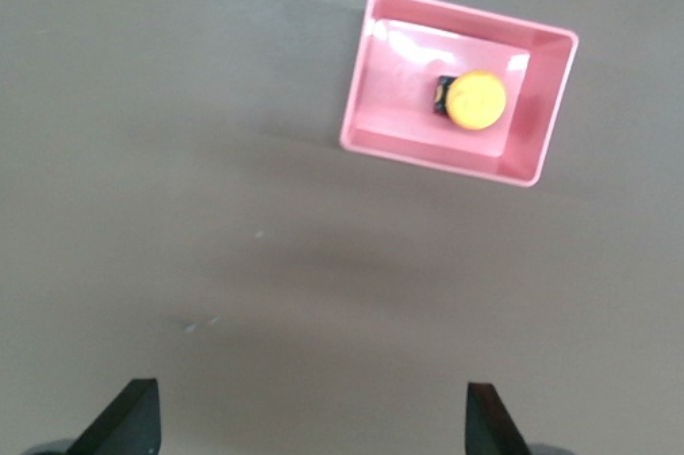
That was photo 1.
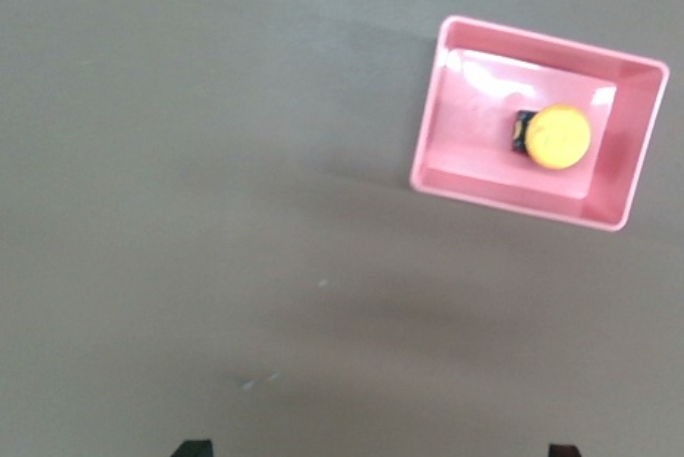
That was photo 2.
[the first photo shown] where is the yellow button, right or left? right
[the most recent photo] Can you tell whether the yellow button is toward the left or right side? right
